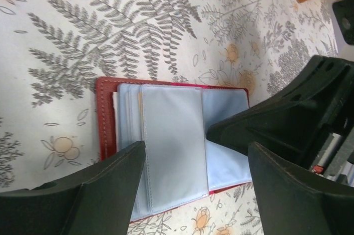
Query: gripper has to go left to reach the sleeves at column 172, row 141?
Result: Yes.
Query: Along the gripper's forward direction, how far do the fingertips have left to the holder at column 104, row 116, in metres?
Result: Approximately 0.014 m.
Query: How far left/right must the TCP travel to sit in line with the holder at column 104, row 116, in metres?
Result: 0.063 m left.
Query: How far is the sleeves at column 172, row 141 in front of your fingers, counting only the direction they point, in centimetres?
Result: Around 1.4 cm forward.
